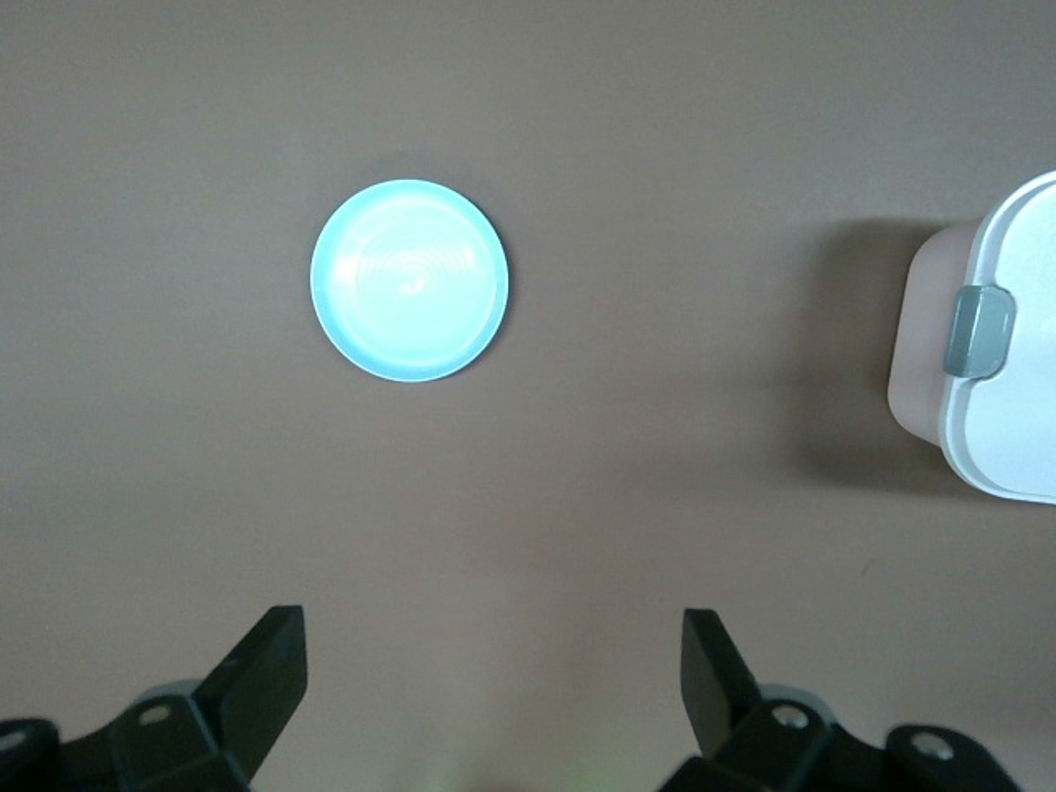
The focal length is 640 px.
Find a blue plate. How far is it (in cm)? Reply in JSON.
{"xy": [410, 282], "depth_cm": 60.7}
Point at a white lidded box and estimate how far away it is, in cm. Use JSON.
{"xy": [1007, 355], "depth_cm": 44.9}
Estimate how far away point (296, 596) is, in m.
0.664
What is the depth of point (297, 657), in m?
0.148
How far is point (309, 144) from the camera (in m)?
0.595
